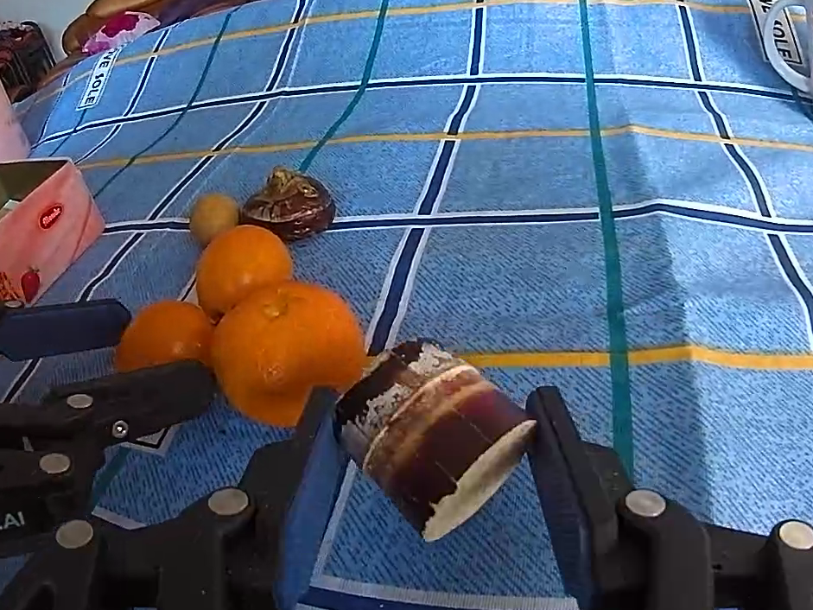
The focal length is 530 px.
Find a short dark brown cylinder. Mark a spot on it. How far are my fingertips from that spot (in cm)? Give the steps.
Where the fingertips would meet: at (435, 409), depth ≈ 12.9 cm
Short dark brown cylinder: at (435, 446), depth ≈ 9.4 cm
Ahead = object depth - fingertip depth = 9.4 - 12.9 = -3.5 cm
Right of the fingertips ≈ 0.0 cm
Down from the fingertips ≈ -0.3 cm
Straight-line distance = √(ahead² + right² + down²) = √((-3.5)² + 0.0² + (-0.3)²) = 3.5 cm
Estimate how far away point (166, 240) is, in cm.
24.7
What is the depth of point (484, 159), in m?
0.266
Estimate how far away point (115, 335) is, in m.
0.174
